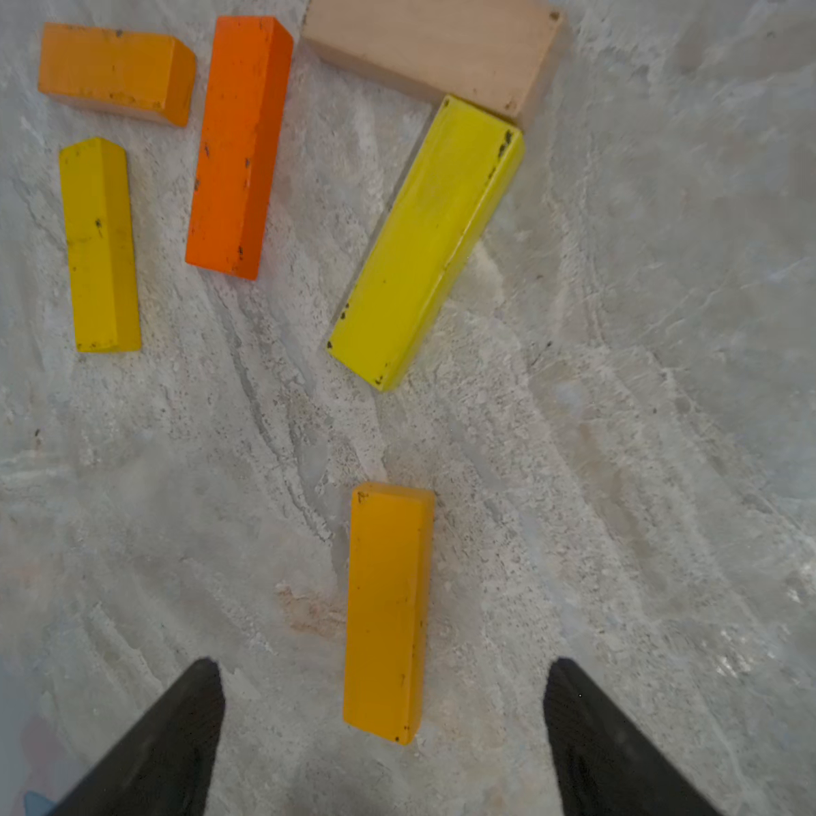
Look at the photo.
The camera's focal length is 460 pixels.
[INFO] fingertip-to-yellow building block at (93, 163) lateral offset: left by 13.5 cm
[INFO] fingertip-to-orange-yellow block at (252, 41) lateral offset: left by 5.1 cm
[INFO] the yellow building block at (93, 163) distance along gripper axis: 17.4 cm
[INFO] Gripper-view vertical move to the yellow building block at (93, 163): up
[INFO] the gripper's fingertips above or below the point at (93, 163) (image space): below
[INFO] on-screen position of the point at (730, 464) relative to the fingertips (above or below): above
